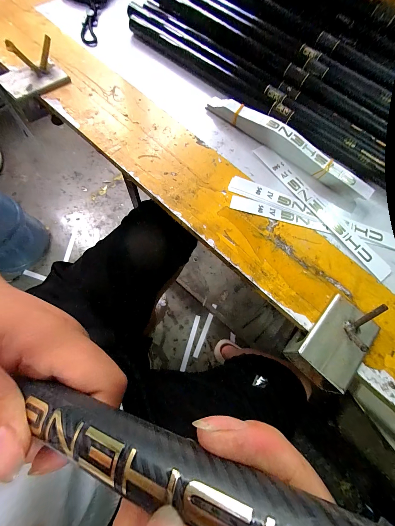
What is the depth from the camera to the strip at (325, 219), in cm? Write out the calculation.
Edges: (260, 146), (387, 277)
Physical span across the view ≈ 23.6 cm
Span in the image = sqrt((387 - 260)^2 + (277 - 146)^2) = 182 px
Focal length ≈ 230 px
Distance from the camera = focal length * physical span / span in the image = 230 * 23.6 / 182 = 29.8 cm
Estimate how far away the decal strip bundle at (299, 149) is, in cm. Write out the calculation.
Edges: (216, 98), (371, 196)
Physical span across the view ≈ 24.4 cm
Span in the image = sqrt((371 - 216)^2 + (196 - 98)^2) = 183 px
Distance from the camera = focal length * physical span / span in the image = 230 * 24.4 / 183 = 30.7 cm
